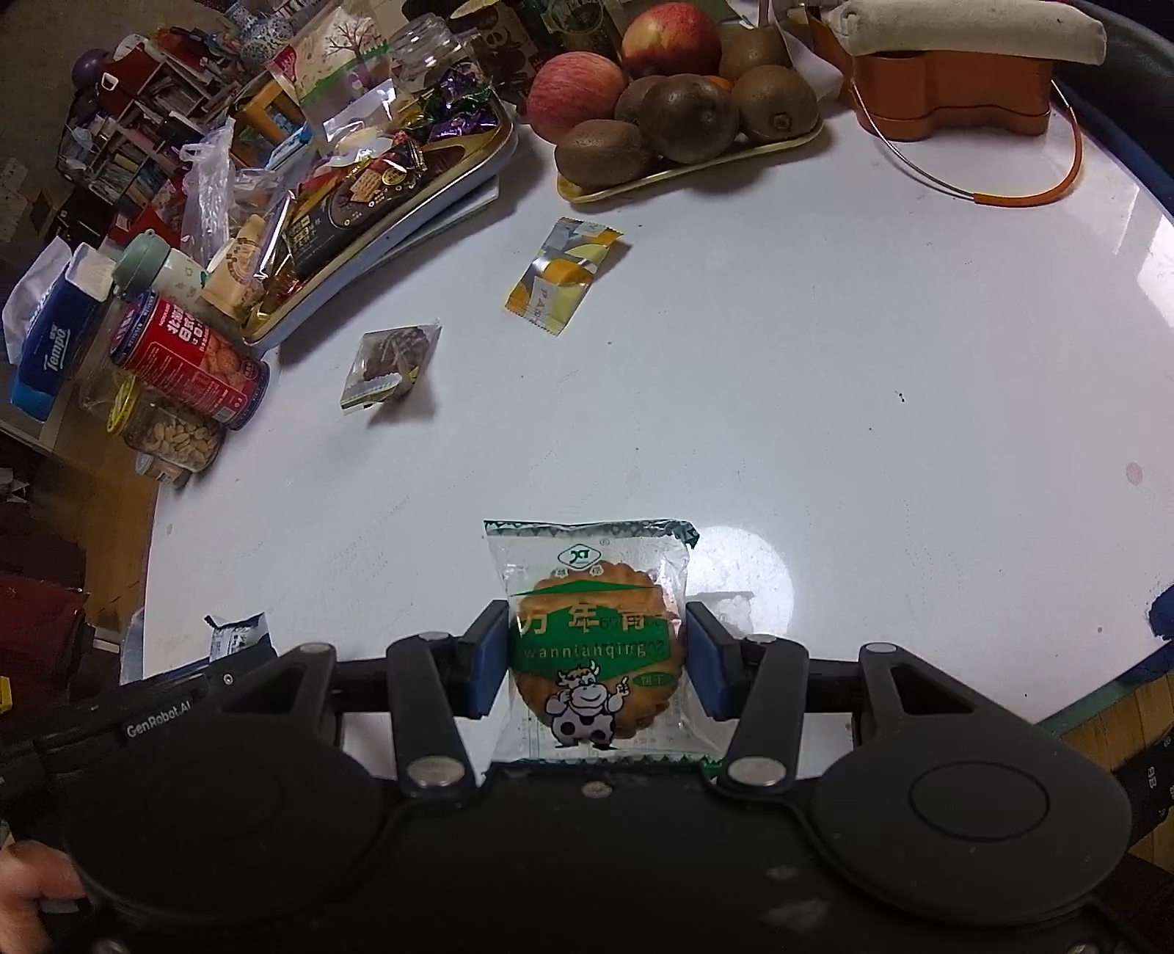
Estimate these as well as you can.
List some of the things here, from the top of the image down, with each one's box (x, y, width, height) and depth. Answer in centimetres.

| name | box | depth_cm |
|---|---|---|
| red apple | [621, 2, 101, 75] | 28.8 |
| clear glass jar | [388, 13, 82, 80] | 42.6 |
| brown kiwi fruit | [719, 26, 73, 56] | 28.8 |
| red apple | [526, 51, 101, 94] | 30.5 |
| brown kiwi fruit | [732, 65, 88, 77] | 25.9 |
| brown kiwi fruit | [639, 74, 101, 90] | 25.9 |
| brown kiwi fruit | [613, 76, 51, 48] | 30.8 |
| small clear snack packet | [324, 79, 75, 88] | 38.2 |
| snack tray | [244, 100, 273, 254] | 37.6 |
| brown kiwi fruit | [554, 119, 100, 71] | 30.0 |
| yellow fruit plate | [557, 121, 266, 84] | 34.0 |
| yellow snack packet | [506, 217, 115, 118] | 31.1 |
| red tin can | [109, 291, 161, 138] | 35.7 |
| small clear snack packet | [340, 324, 101, 88] | 31.6 |
| clear jar of nuts | [107, 376, 115, 96] | 38.9 |

